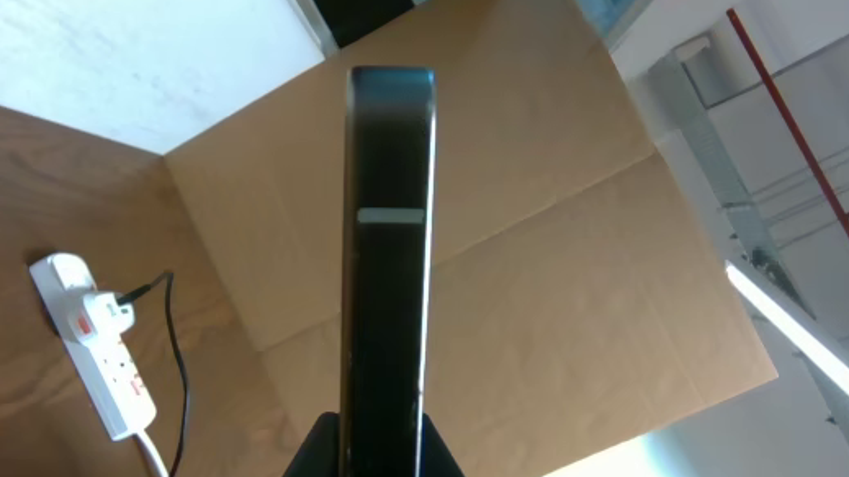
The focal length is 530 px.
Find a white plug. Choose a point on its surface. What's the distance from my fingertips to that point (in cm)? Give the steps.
Where the fingertips would meet: at (372, 442), depth ≈ 9.5 cm
White plug: at (90, 317), depth ≈ 53.6 cm
Forward = object depth − fingertip depth = 53.6 − 9.5 = 44.1 cm
Right of the fingertips ≈ -29.0 cm
Down from the fingertips ≈ 3.1 cm
Distance = √(forward² + right² + down²) = √(44.1² + (-29.0)² + 3.1²) = 52.9 cm
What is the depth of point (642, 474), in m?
3.508
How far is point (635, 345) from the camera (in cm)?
89.8
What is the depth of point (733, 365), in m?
0.877
